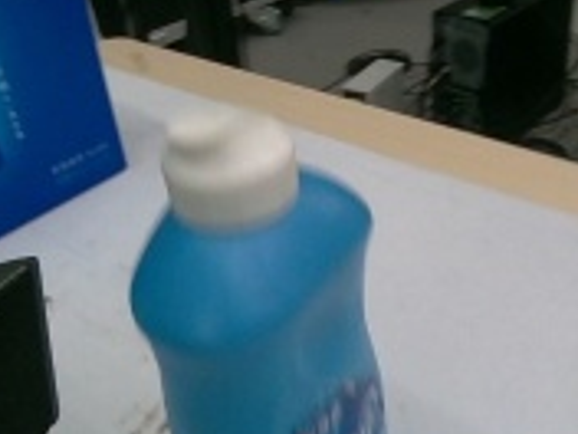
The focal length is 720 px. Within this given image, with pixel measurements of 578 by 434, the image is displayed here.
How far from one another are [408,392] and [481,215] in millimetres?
158

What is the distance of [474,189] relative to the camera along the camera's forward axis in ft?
1.58

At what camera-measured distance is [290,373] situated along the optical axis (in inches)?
7.57

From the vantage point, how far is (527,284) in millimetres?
398

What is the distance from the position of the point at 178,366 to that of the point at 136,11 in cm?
218.1

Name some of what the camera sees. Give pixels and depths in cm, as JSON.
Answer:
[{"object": "bottle", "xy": [270, 389], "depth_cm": 19.0}]

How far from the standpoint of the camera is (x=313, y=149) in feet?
1.82

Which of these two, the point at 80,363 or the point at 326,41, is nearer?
the point at 80,363

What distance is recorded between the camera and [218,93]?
67.8 centimetres

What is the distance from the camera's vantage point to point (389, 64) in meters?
1.95

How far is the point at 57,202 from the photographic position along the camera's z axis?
526 mm

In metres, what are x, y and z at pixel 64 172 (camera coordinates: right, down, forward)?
(-0.159, -0.031, 0.520)

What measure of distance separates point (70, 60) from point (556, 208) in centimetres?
34.1

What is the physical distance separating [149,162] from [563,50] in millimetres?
1613

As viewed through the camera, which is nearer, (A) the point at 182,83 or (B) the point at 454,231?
(B) the point at 454,231

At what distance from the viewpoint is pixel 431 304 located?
0.39 metres

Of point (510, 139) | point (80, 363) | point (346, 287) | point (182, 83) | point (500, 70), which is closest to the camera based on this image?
point (346, 287)

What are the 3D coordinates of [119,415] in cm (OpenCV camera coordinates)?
(-8.3, 9.9, 35.6)
